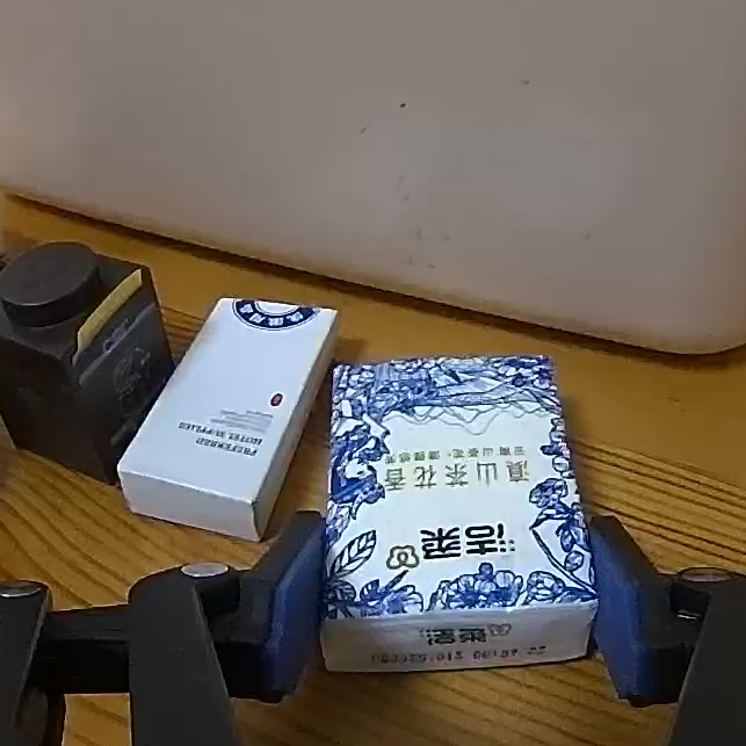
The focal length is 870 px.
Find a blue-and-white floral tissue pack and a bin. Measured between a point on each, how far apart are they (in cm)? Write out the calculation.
Blue-and-white floral tissue pack: pixel (451, 498), depth ≈ 14.1 cm
Bin: pixel (417, 80), depth ≈ 17.5 cm
Difference across the image ≈ 8.1 cm
Depth difference = 17.5 − 14.1 = 3.4 cm
Total distance = √(difference across the image² + depth difference²) = √(8.1² + 3.4²) = 8.8 cm
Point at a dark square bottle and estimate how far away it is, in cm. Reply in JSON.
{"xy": [71, 360], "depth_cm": 16.3}
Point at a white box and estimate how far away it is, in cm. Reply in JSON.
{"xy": [231, 417], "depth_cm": 18.1}
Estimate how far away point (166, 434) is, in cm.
17.6
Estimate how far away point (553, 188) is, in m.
0.185
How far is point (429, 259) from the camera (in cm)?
21.2
